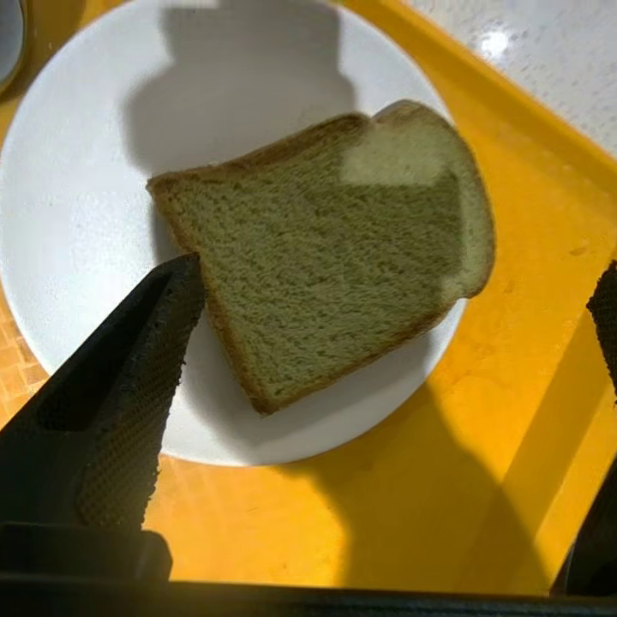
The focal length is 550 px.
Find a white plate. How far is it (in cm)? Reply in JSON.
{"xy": [68, 215], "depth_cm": 20.3}
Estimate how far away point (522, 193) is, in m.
0.279
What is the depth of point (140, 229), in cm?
21.3
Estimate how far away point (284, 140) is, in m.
0.207
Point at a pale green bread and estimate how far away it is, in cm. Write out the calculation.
Position in the image: (326, 256)
Opposite edges: (293, 134), (393, 349)
Size in pixels = √((393 - 293)² + (349 - 134)²) = 237 px
True size ≈ 9.2 cm
Depth = focal length · true size / size in pixels = 550 · 9.2 / 237 = 21.4 cm
